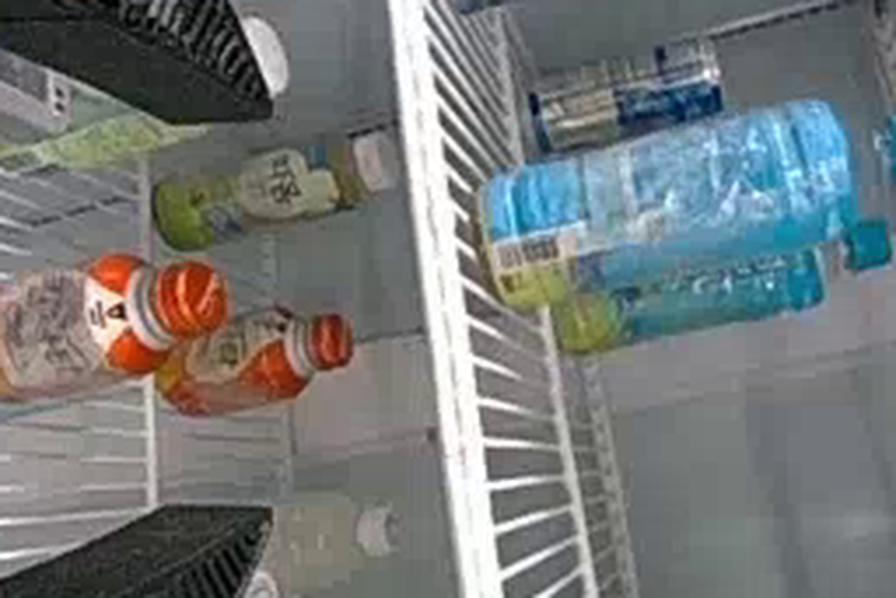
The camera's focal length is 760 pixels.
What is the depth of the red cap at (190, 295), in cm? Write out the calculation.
Real span: about 3.7 cm
Edges: (190, 264), (190, 337)
Span in the image = 337 - 264 = 73 px
Distance from the camera = focal length * real span / span in the image = 760 * 3.7 / 73 = 38.5 cm
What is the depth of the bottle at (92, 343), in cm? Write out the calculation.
Real span: about 6.0 cm
Edges: (75, 269), (102, 385)
Span in the image = sqrt((102 - 75)^2 + (385 - 269)^2) = 119 px
Distance from the camera = focal length * real span / span in the image = 760 * 6.0 / 119 = 38.3 cm
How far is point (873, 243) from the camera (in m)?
0.44
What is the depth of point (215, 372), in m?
0.51
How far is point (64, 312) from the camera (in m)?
0.37
